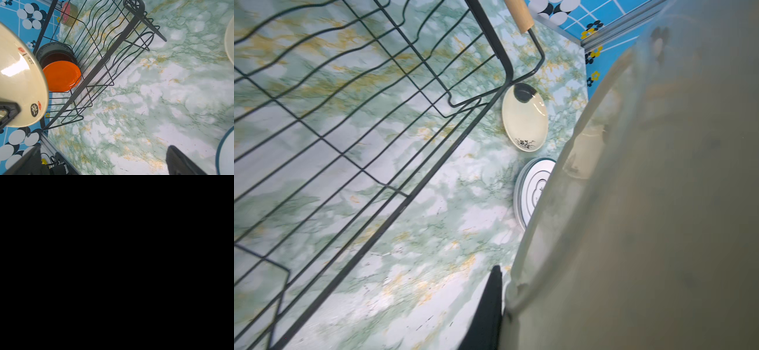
Operator: Measure the sideways offset of the orange plate at (62,76) from the jaws.
Robot: Left: 15.5 cm.
Operator: How much more forward travel do the fingers need to be level with the orange plate at (62,76)?
Robot: Approximately 39.9 cm.
